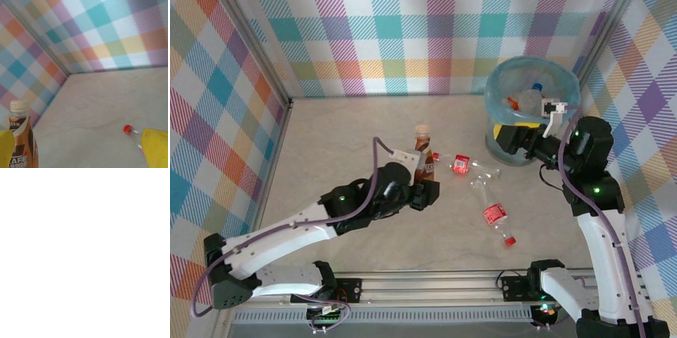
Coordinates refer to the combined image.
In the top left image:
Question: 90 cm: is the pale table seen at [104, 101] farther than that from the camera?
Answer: Nope.

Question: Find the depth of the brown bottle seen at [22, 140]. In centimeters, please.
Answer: 23 cm or so.

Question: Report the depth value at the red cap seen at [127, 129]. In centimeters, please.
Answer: Its depth is about 47 cm.

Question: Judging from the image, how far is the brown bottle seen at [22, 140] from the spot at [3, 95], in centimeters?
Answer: About 63 cm.

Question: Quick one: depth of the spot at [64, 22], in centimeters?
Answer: Approximately 70 cm.

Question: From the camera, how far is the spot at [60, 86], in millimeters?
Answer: Approximately 1044 mm.

